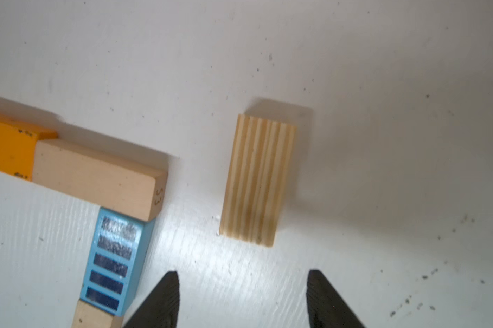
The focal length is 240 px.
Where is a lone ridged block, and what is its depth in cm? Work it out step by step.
Location: (257, 179)
Edge pixels: (245, 241), (268, 119)
Size in pixels = √((268 - 245)² + (241 - 119)²) = 124 px
Real size ≈ 6.2 cm
Depth = focal length × real size / size in pixels = 240 × 6.2 / 124 = 12.0 cm
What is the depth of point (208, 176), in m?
0.14
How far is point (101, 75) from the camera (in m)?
0.14
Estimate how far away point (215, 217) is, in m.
0.15
